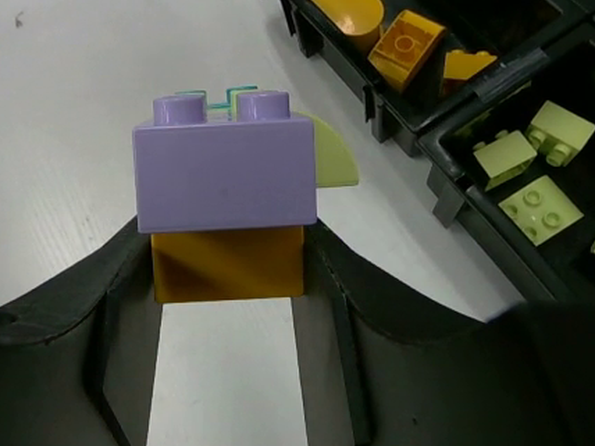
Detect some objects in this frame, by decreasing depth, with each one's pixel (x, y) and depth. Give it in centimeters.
- light green toy block: [505, 159]; 32.7 cm
- light green toy block: [541, 210]; 32.4 cm
- yellow rounded toy block: [335, 163]; 12.8 cm
- light green rounded piece: [335, 163]; 12.8 cm

